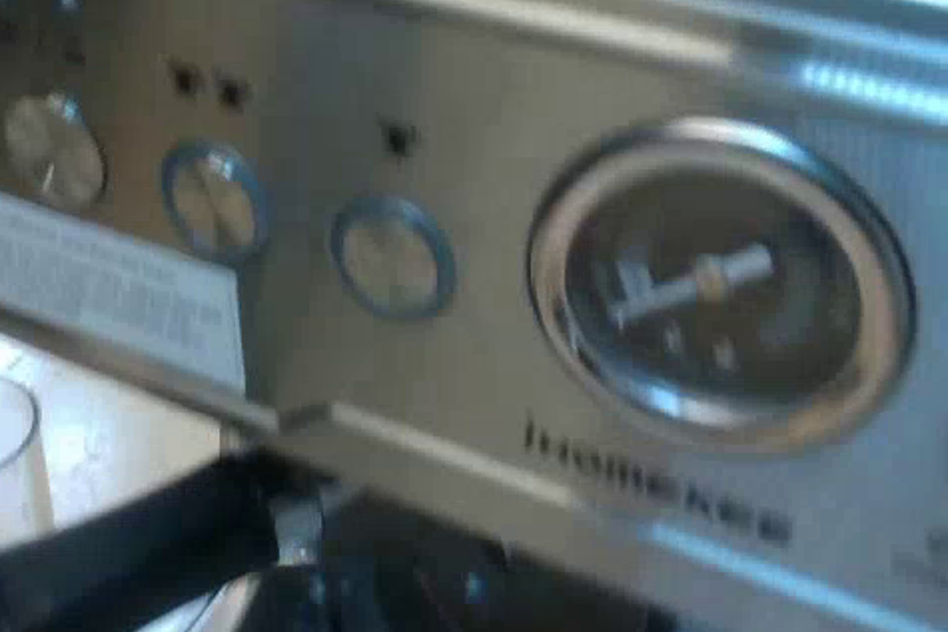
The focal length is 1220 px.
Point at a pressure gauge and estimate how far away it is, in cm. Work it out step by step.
Pixel: (719, 284)
Edges: (565, 181), (883, 393)
Apparent size = sqrt((883 - 565)**2 + (393 - 181)**2) = 382 px
Actual size ~ 4.7 cm
Depth = focal length * actual size / apparent size = 1220 * 4.7 / 382 = 15.0 cm
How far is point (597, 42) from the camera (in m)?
0.143
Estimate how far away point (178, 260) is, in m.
0.199
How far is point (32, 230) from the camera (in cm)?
21.2
